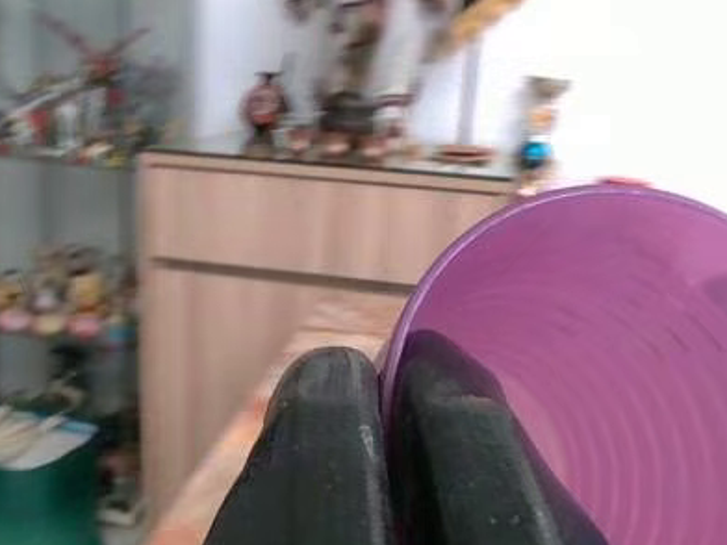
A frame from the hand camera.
**Depth reading at point (190, 523) (inches)? Format: JSON**
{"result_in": 18.1}

**Judging from the image, how far is point (536, 419) from point (451, 360) (inches)? Format: JSON**
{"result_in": 2.6}

**In this picture, how far from the camera is point (451, 360) (inches)? Format: JSON**
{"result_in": 3.4}

**Say which is nearer to the lens: point (536, 419) or point (542, 214). Format: JSON**
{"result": "point (542, 214)"}

**Estimate the distance from the camera to point (592, 384). Answer in inches. Format: JSON**
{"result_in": 5.6}

**I'm wondering how far point (620, 447) is from point (592, 384). Answer in inches. Format: JSON**
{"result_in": 0.5}

